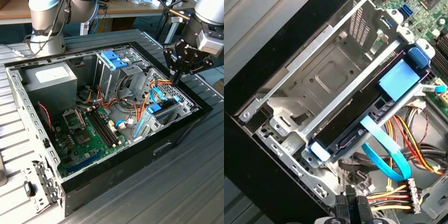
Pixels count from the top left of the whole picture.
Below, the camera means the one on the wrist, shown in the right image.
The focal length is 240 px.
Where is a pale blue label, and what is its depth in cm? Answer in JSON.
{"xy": [400, 80], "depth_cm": 18.6}
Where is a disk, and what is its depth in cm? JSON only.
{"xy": [372, 107], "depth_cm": 19.2}
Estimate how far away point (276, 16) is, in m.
0.34
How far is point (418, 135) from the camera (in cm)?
34.6
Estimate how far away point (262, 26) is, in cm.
34.4
